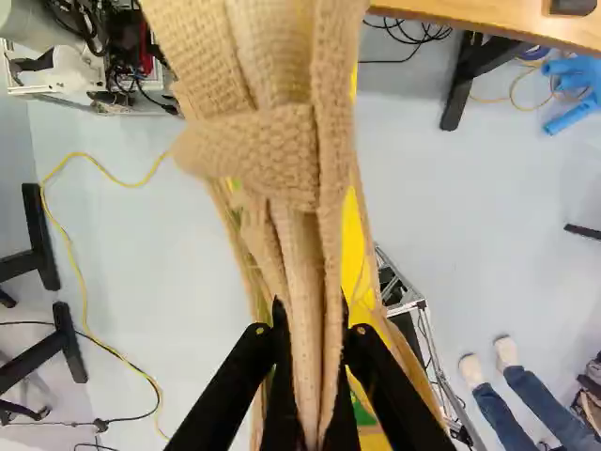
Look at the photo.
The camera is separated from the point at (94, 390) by 144.0 centimeters.
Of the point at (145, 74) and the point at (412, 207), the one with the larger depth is the point at (412, 207).
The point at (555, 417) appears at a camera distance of 94.2 centimeters.
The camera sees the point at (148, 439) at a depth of 155.6 centimeters.
